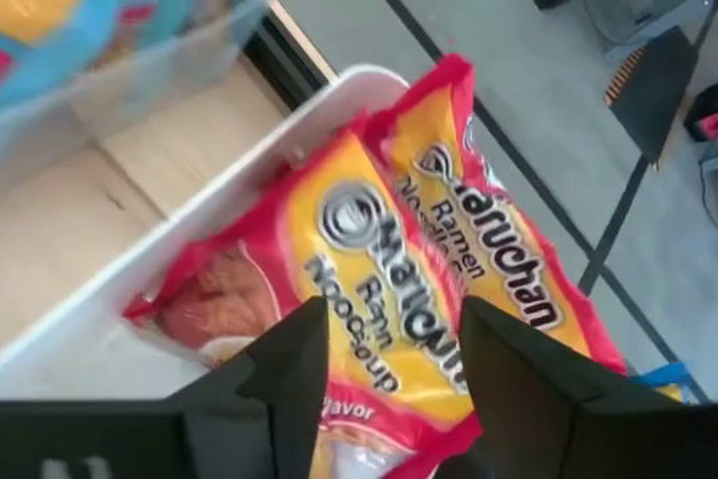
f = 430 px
[INFO] claw tip to the white bin at 81,358 distance: 134 mm.
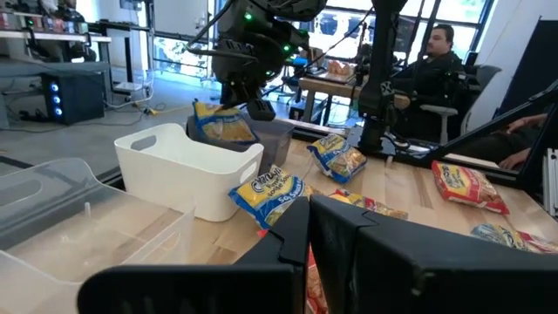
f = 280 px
[INFO] claw tip to the white plastic bin at 173,166 distance: 311 mm.
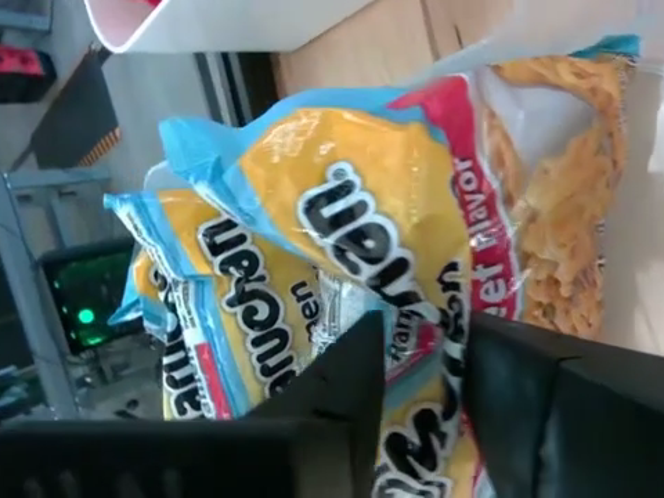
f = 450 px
[INFO] claw tip to the Maruchan noodle packet at 245,285 distance: 55 mm.
